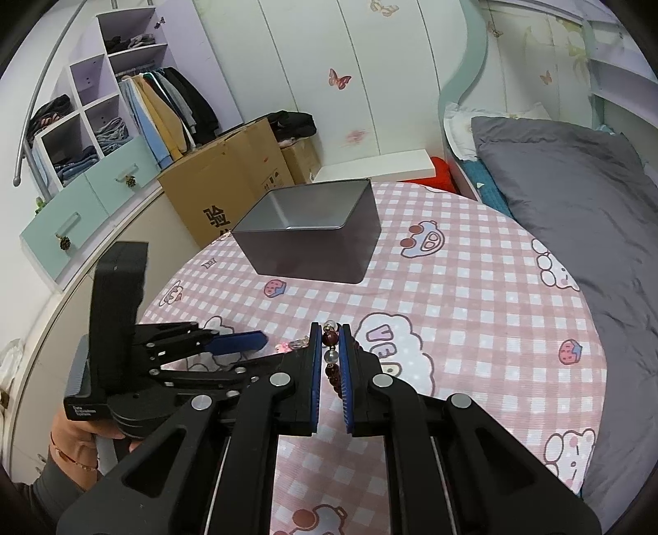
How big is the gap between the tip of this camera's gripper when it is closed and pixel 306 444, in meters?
0.091

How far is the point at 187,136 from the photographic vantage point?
3.373 ft

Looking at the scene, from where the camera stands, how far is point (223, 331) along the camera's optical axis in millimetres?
254

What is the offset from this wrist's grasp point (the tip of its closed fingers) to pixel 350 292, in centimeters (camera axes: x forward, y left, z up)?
(11.3, -2.0, 1.3)

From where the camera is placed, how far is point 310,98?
117.2cm

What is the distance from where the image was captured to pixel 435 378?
0.157 meters

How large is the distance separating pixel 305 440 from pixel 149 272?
101.7cm

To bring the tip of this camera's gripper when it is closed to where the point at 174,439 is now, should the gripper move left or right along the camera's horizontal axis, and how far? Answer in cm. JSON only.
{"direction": "left", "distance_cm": 4.4}

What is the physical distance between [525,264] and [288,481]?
0.909 feet

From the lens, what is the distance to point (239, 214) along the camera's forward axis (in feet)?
3.037

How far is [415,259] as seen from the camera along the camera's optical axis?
24.7cm

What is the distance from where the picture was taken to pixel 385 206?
330 mm

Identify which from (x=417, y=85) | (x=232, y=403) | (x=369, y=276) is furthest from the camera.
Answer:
(x=417, y=85)

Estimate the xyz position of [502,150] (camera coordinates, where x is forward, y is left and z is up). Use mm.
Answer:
(754, -692, 466)

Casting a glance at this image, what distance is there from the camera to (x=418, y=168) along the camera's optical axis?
108.7cm

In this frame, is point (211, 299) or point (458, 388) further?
point (211, 299)

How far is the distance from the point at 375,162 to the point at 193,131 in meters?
1.008

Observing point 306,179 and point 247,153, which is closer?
point 247,153

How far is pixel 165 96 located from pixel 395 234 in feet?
4.441

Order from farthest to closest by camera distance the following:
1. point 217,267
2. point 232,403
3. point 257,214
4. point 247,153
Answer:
point 247,153 > point 217,267 > point 257,214 > point 232,403

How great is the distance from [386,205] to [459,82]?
119.4 cm

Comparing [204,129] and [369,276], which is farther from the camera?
[204,129]

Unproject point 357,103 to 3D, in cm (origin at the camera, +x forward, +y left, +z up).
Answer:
(115.4, -15.7, 88.3)

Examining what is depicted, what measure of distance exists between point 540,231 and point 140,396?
2.497ft

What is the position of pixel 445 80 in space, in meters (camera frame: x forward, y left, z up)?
(0.942, -0.605, 0.966)

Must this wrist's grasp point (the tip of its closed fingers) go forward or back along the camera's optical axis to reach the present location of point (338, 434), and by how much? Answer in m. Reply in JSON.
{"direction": "forward", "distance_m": 0.020}

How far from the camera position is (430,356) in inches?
6.73
